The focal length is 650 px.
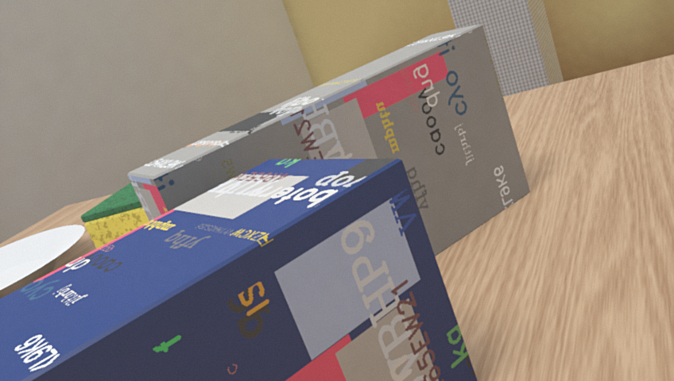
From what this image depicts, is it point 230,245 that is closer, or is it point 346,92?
point 230,245

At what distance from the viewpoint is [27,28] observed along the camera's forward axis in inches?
133.41

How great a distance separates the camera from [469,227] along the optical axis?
0.304 m

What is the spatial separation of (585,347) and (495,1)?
8.327 ft

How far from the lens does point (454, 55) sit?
0.958 feet

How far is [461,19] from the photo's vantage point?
2627 millimetres

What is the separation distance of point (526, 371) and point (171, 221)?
4.62 inches

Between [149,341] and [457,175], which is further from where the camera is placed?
[457,175]

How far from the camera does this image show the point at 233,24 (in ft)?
13.957

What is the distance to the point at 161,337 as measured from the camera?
138 millimetres

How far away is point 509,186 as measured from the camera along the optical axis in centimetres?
31.6

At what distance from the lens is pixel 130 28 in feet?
12.381

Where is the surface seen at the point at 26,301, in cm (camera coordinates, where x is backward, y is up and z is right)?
(-17.2, -2.9, -8.2)

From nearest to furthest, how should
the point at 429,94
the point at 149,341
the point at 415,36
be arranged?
the point at 149,341 → the point at 429,94 → the point at 415,36

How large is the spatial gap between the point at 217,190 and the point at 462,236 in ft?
0.437

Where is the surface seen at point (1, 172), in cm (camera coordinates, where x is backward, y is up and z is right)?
(-328.5, 9.0, -169.7)

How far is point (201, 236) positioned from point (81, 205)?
63.4 centimetres

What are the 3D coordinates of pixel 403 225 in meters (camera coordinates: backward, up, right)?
(-0.176, -0.010, 0.018)

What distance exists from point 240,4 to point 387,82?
4246 mm

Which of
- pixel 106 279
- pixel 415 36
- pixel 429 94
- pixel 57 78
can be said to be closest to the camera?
pixel 106 279

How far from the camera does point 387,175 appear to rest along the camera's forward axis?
0.565 feet

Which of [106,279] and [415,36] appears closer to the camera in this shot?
[106,279]

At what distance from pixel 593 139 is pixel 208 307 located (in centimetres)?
28.4
